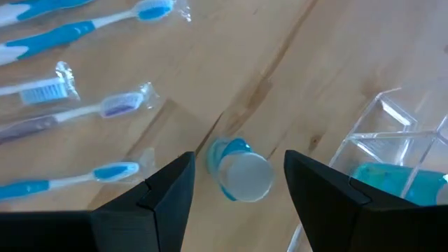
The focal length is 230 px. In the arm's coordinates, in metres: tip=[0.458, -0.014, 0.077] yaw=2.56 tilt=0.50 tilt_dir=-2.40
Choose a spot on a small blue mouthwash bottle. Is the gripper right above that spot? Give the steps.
Small blue mouthwash bottle: pixel (236, 171)
Spot straight below the gripper: (243, 162)
Error right in the picture: about -0.003 m
Error up in the picture: about -0.004 m
Picture right, in the arm's axes = (cos(yaw), sin(yaw)) = (cos(2.56), sin(2.56)) = (-0.836, 0.549)
Picture up, in the arm's axes = (-sin(yaw), cos(yaw)) = (-0.549, -0.836)
Move = error right * picture right + error up * picture up = -0.003 * (-0.836, 0.549) + (-0.004) * (-0.549, -0.836) = (0.005, 0.002) m
Goal = tip + move = (0.458, -0.014) + (0.005, 0.002) = (0.463, -0.012) m
Distance to move = sqrt(0.005^2 + 0.002^2) = 0.005 m
Lined up (within 0.02 m)? 0.005 < 0.02, so yes
